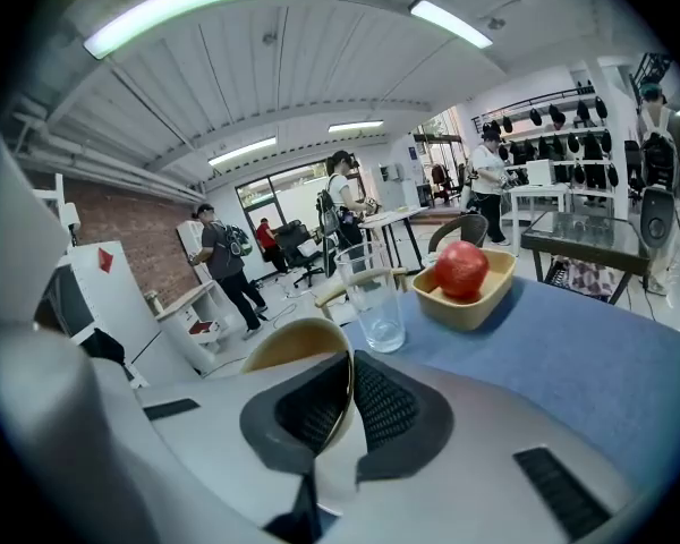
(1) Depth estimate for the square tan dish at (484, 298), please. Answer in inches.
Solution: 6.5
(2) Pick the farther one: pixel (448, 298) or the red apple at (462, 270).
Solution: pixel (448, 298)
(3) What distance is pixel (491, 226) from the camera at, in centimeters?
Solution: 189.8
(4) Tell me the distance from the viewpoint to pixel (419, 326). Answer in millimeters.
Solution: 226
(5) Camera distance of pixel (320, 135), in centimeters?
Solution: 346.5
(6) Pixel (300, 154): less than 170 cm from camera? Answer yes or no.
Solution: no
